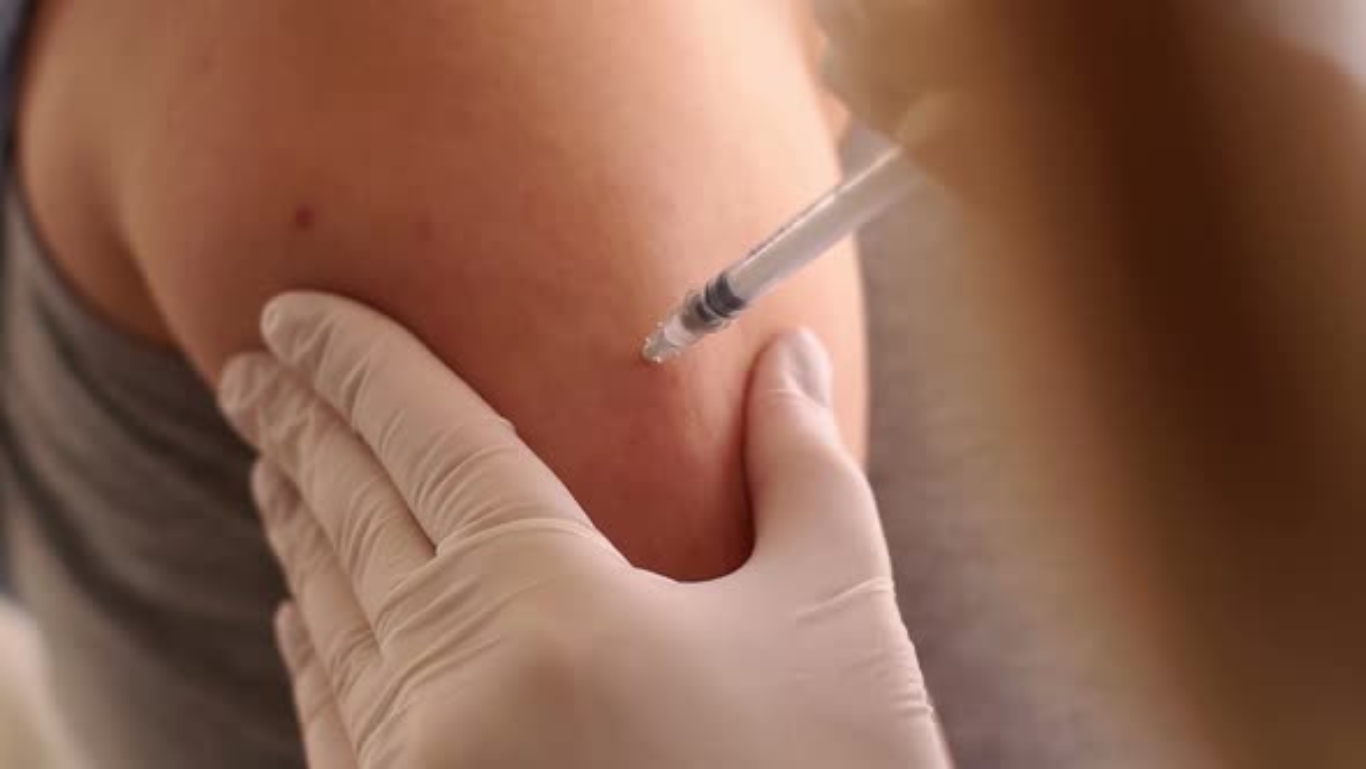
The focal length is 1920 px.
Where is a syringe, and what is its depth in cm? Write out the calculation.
Location: (783, 255)
Edges: (644, 357), (908, 160)
Apparent size = √((908 - 644)² + (357 - 160)²) = 329 px
True size ≈ 6.0 cm
Depth = focal length × true size / apparent size = 1920 × 6.0 / 329 = 35.0 cm
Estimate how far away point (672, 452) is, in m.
0.364
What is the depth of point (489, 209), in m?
0.363
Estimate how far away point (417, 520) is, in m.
0.378
